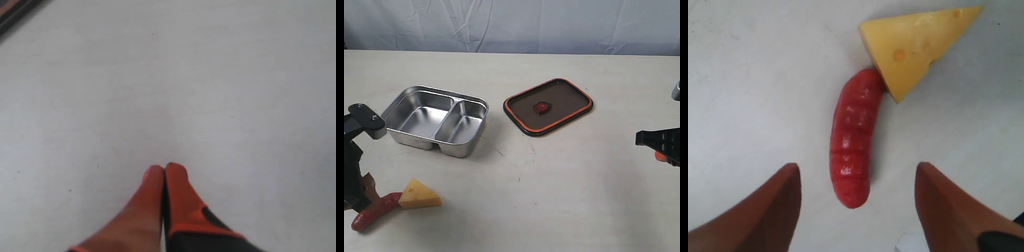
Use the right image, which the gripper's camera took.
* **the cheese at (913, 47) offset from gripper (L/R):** right by 3.1 cm
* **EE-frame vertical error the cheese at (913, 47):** up by 5.6 cm
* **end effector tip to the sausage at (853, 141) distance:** 4.4 cm
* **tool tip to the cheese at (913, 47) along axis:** 5.0 cm
